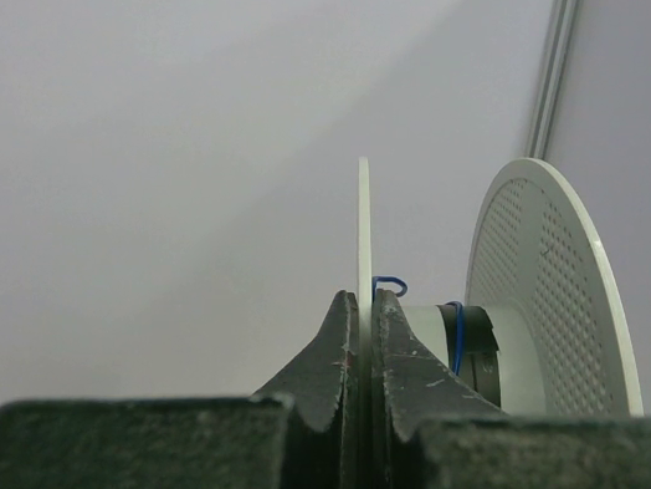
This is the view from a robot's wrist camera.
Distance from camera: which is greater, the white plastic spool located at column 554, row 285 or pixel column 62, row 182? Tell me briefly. Pixel column 62, row 182.
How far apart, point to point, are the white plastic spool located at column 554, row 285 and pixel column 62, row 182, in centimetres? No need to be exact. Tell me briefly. Somewhere around 58 centimeters.
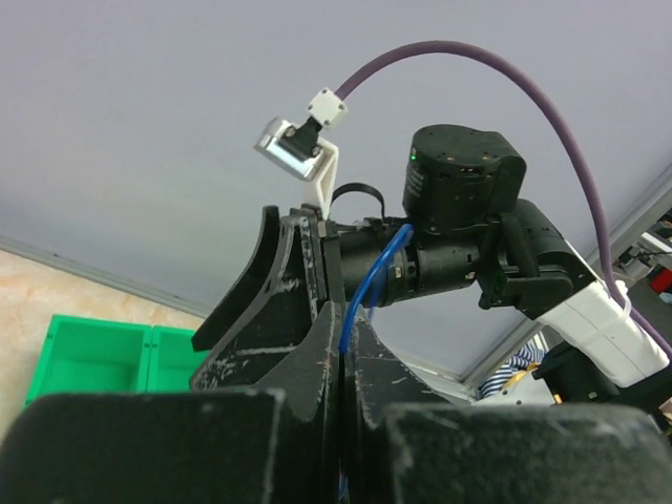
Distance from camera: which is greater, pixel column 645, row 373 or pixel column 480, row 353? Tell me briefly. Pixel column 480, row 353.
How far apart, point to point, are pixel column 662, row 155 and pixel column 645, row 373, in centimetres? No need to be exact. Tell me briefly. Somewhere around 38 centimeters.
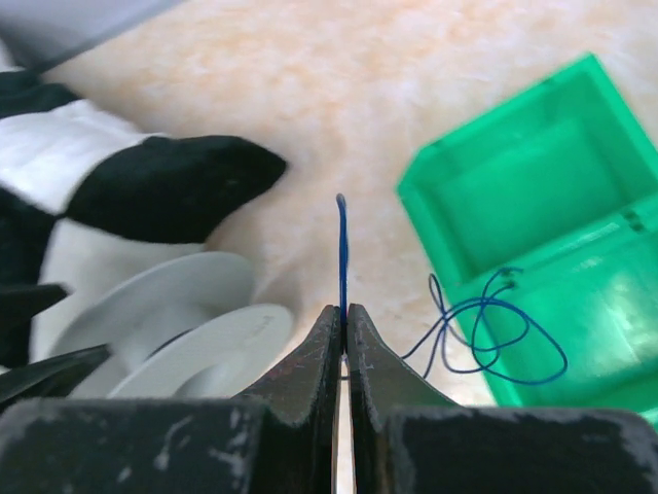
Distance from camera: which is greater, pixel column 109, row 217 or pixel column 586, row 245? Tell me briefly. Pixel column 109, row 217.
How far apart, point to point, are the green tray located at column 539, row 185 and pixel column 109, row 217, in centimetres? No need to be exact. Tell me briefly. Somewhere around 37 centimeters.
